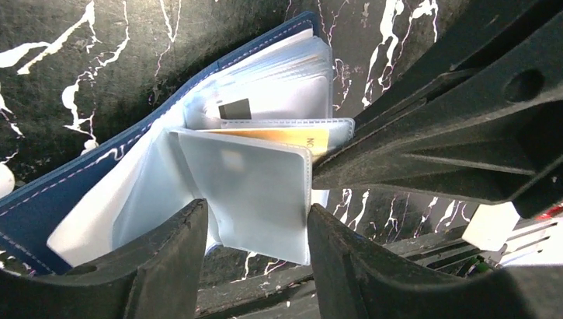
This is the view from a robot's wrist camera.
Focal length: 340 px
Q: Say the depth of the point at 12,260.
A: 13.6 centimetres
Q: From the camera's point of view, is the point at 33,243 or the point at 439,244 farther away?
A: the point at 439,244
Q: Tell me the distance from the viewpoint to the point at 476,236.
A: 40.1 centimetres
